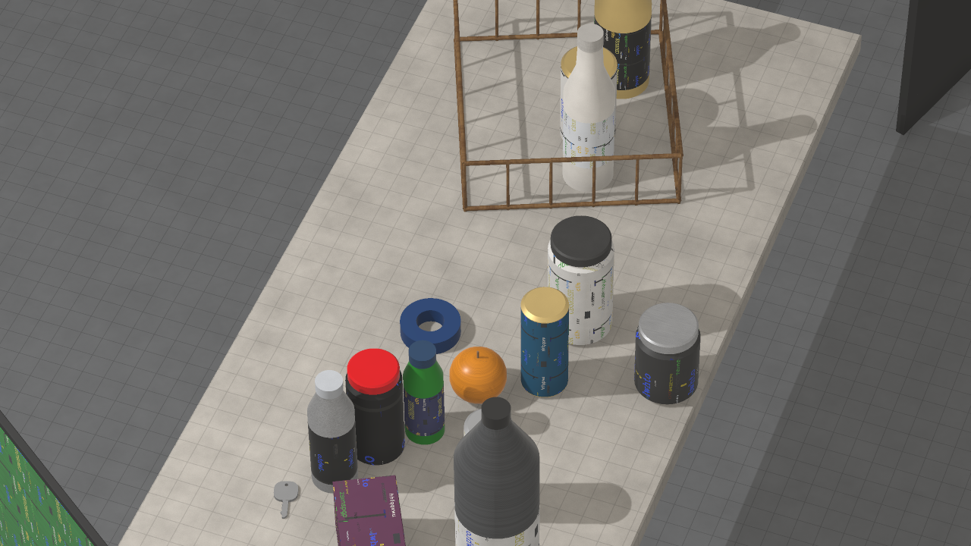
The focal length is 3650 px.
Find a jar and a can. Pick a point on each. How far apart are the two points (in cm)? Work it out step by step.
Jar: pixel (376, 405), depth ≈ 392.7 cm
Can: pixel (545, 341), depth ≈ 399.8 cm
Gap across the image ≈ 19.5 cm
Depth gap = 399.8 - 392.7 = 7.1 cm
Total distance = √(gap across the image² + depth gap²) = √(19.5² + 7.1²) = 20.8 cm
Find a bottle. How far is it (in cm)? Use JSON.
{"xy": [589, 114], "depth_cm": 418.9}
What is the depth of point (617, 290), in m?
4.180
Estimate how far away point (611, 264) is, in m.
4.050
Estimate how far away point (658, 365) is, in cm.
401.2
